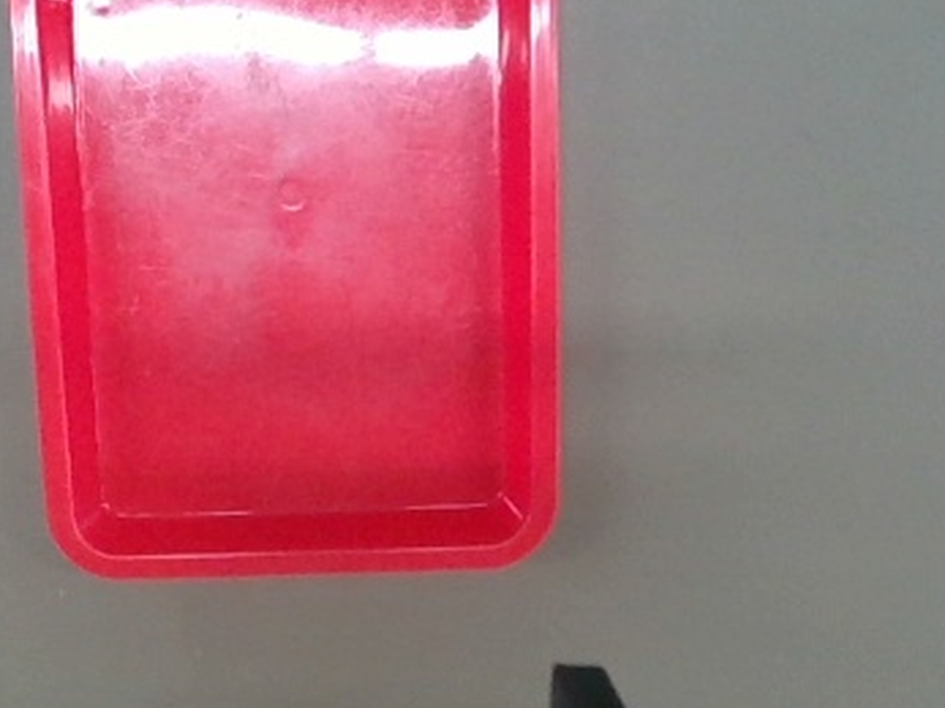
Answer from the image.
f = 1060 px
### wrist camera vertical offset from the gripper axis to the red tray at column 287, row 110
115 mm up

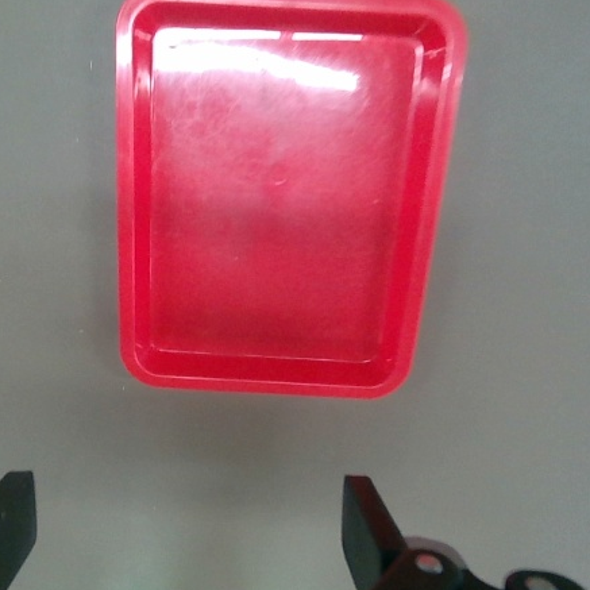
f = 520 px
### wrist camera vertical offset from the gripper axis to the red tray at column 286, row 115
178 mm up

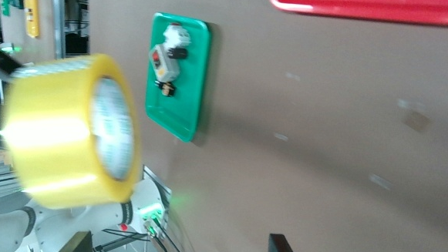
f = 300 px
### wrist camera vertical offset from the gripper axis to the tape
58 mm up

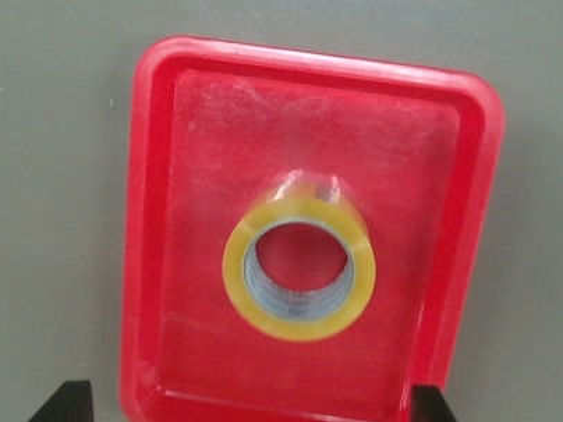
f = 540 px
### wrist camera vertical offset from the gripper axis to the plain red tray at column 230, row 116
95 mm up

